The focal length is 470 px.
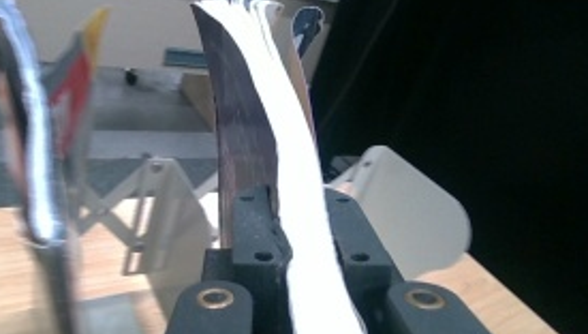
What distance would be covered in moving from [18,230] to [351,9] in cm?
137.2

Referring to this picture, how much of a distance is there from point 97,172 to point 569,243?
1447 millimetres

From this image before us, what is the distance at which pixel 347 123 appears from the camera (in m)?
1.804

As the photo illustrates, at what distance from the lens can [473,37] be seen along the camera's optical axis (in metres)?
1.473

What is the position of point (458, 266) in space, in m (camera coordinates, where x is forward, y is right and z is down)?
(0.691, 0.236, 0.145)

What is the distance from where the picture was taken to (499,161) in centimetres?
138.8

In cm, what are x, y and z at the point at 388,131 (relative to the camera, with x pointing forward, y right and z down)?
(182.2, 34.9, -13.1)

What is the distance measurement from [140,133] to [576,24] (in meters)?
1.506

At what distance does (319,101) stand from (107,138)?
84.3cm

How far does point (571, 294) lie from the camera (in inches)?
48.04

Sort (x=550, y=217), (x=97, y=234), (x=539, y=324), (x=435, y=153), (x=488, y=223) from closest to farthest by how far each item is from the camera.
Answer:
(x=97, y=234) → (x=539, y=324) → (x=550, y=217) → (x=488, y=223) → (x=435, y=153)

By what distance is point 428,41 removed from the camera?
5.394 ft

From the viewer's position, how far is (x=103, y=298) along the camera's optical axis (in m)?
0.415

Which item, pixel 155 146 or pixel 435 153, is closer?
pixel 435 153

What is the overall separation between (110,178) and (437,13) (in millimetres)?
1234

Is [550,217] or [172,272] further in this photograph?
[550,217]

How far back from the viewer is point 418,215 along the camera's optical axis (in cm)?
48.7

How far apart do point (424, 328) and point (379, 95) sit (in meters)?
1.747

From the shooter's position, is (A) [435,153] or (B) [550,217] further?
(A) [435,153]

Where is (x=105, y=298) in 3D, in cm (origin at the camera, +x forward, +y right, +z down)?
(41.6, -17.9, 12.4)

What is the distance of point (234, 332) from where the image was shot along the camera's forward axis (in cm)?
6.1

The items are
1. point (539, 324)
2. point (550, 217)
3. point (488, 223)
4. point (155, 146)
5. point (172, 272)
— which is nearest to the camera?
point (172, 272)

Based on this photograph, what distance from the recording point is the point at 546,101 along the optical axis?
1280 millimetres
